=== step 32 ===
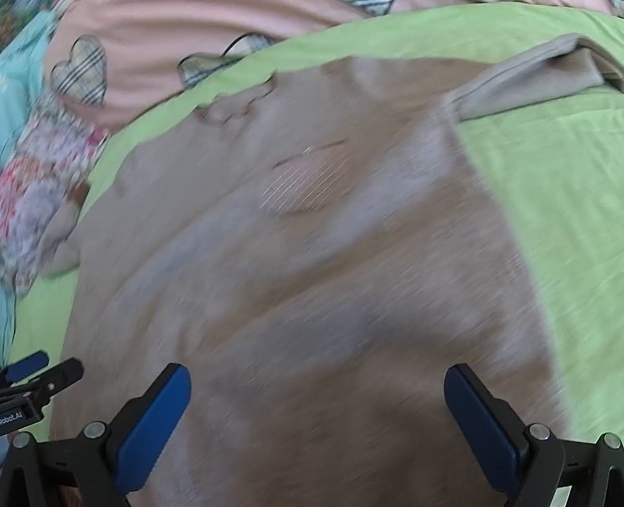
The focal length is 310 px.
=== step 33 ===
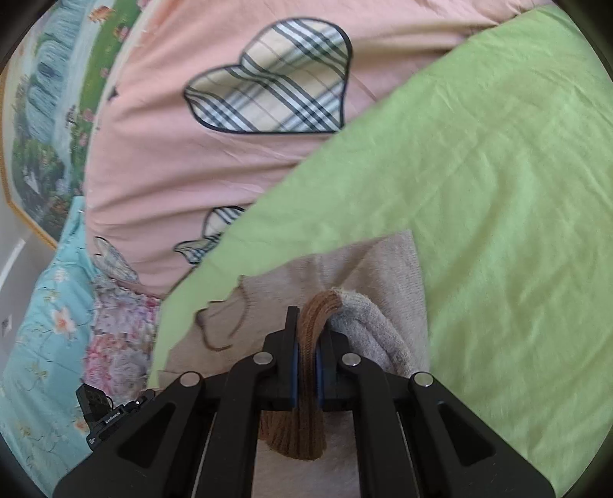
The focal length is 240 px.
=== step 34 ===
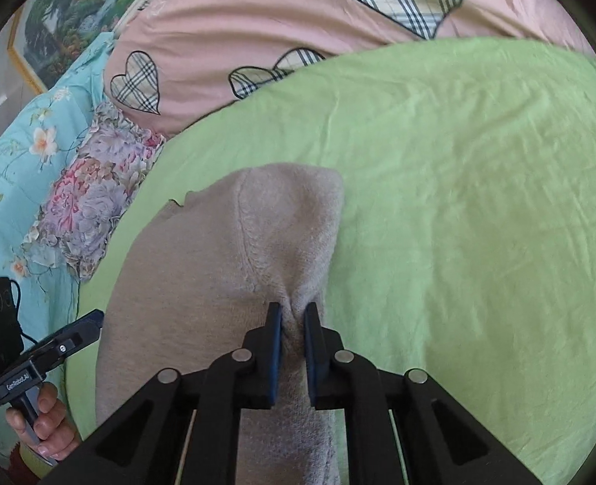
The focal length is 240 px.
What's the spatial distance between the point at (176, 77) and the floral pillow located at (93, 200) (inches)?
13.6
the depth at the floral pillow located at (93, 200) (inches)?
16.7
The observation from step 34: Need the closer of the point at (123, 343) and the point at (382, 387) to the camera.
point at (382, 387)
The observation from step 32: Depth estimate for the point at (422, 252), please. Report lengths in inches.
6.4
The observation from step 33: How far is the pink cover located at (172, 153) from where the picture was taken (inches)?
10.8
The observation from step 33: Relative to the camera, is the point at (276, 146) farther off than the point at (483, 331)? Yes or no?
yes
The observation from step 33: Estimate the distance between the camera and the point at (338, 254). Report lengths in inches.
7.5
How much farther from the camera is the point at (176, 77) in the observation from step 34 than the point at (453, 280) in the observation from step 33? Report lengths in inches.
10.0
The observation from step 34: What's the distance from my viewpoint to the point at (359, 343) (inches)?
5.9
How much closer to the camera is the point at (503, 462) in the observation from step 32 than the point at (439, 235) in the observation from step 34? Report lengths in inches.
4.4
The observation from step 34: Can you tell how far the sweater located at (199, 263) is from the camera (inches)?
6.9
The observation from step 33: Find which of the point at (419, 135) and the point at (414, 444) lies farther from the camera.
point at (419, 135)
